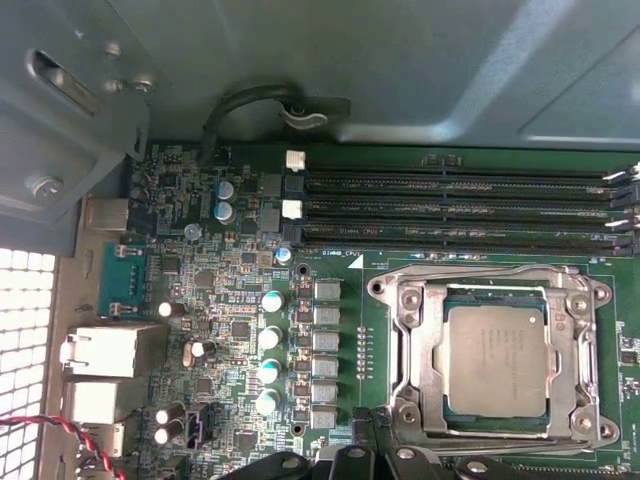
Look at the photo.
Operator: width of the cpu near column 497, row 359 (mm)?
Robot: Approx. 41 millimetres.
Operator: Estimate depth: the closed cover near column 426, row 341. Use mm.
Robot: Approx. 160 millimetres.
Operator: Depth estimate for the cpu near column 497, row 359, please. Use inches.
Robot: Approx. 6.2 inches.
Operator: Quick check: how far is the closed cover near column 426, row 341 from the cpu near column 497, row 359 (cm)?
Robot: Approx. 2.8 centimetres.
